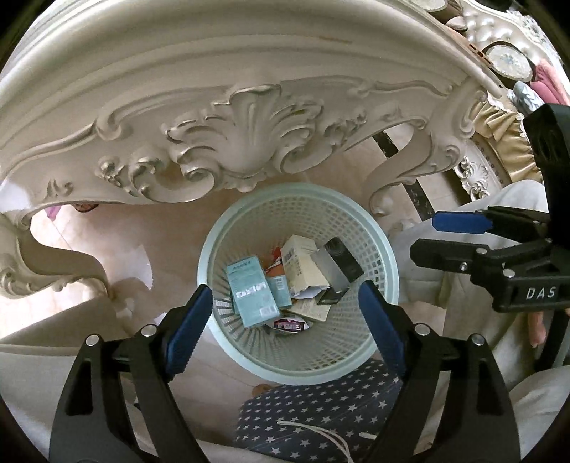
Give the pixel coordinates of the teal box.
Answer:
(251, 290)

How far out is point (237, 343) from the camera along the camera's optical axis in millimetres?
208

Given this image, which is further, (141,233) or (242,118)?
(141,233)

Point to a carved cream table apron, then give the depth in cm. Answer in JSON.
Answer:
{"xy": [249, 142], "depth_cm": 16.1}

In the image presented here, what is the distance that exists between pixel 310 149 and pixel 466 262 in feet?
0.56

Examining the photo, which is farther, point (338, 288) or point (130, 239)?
point (130, 239)

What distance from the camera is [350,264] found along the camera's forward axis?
12.61 inches

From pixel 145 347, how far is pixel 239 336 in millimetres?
185

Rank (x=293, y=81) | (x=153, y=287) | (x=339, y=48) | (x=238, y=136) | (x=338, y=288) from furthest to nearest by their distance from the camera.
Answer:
1. (x=153, y=287)
2. (x=338, y=288)
3. (x=238, y=136)
4. (x=293, y=81)
5. (x=339, y=48)

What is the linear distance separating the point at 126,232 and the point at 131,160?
40.5 centimetres

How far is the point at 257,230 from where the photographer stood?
322mm

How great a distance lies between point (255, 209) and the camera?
27.4cm

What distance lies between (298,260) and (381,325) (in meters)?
0.26

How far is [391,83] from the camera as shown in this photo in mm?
152

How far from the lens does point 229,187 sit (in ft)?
0.69

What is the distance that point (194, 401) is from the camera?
34.9 cm

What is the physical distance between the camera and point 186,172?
164 millimetres

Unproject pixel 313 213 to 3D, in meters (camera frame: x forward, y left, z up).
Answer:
(0.324, -0.043, 0.027)

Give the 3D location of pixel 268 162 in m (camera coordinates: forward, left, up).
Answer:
(0.196, 0.016, 0.065)

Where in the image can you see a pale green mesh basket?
(310, 374)
